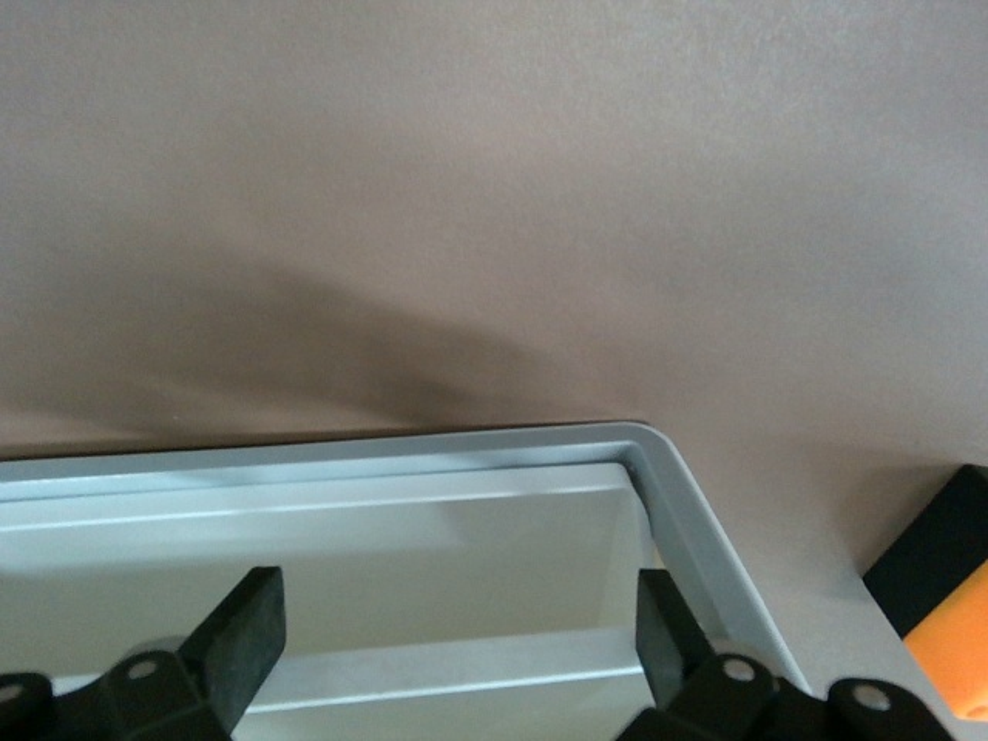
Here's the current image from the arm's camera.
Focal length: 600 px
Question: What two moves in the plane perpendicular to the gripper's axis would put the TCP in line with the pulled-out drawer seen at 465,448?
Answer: left 0.1 cm, then up 3.4 cm

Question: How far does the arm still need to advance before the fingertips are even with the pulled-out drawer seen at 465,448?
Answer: around 4.3 cm

